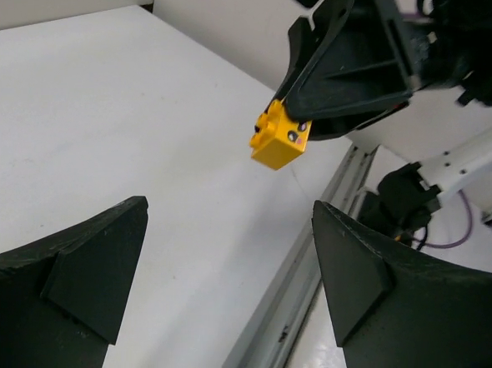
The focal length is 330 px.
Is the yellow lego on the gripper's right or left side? Right.
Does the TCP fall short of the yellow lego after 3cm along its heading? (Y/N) Y.
